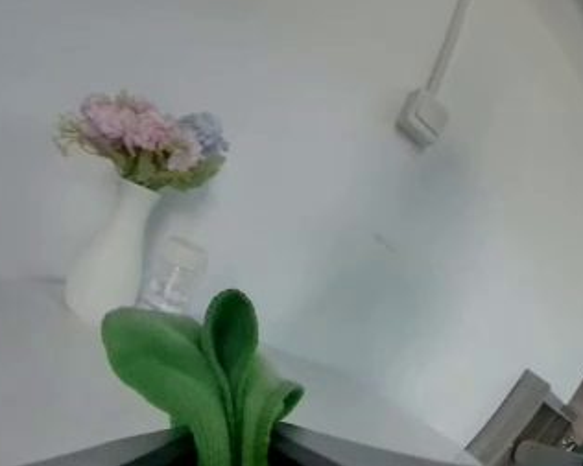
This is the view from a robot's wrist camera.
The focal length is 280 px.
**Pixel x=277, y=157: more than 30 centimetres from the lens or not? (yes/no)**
Yes

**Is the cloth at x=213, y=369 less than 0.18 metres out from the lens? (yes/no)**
Yes

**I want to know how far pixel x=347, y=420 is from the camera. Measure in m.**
About 0.437 metres

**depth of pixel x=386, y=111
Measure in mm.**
About 575 millimetres

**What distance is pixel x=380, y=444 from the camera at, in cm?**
About 41.1 centimetres

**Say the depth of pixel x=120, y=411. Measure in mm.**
About 206 millimetres

